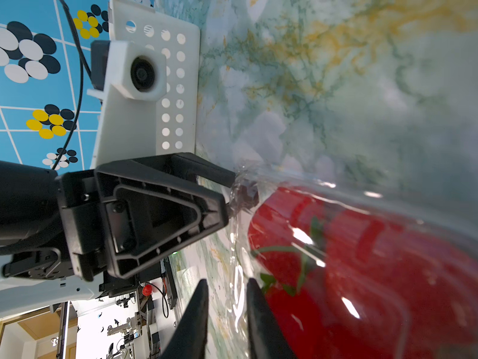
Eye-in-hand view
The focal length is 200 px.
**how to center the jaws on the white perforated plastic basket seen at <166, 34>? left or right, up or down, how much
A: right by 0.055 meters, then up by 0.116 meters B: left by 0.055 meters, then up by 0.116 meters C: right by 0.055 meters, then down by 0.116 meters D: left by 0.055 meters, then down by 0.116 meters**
B: left by 0.055 meters, then up by 0.116 meters

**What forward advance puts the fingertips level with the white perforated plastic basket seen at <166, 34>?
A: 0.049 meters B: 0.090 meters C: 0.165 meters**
C: 0.165 meters

